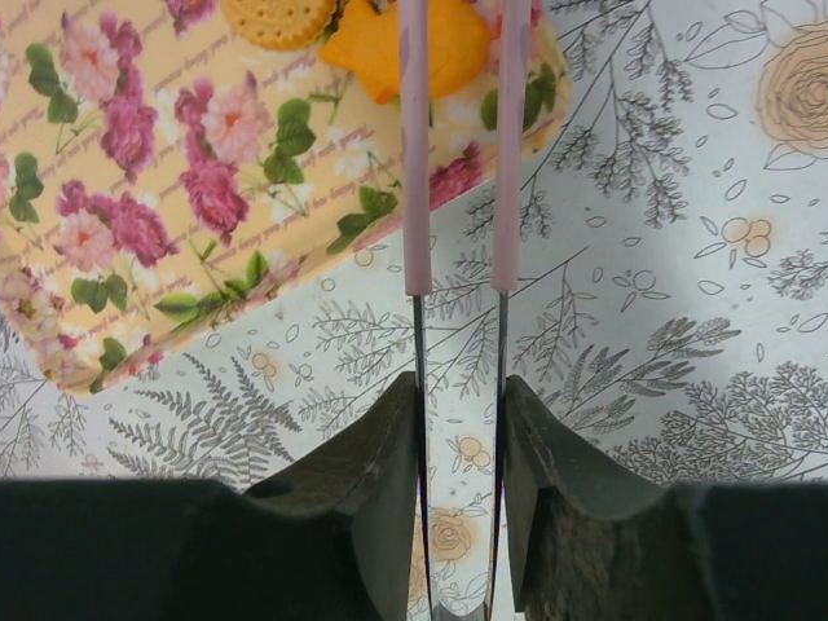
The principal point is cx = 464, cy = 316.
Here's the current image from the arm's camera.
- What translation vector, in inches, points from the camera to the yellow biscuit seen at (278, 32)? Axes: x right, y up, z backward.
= [-2.8, 4.2, -8.3]
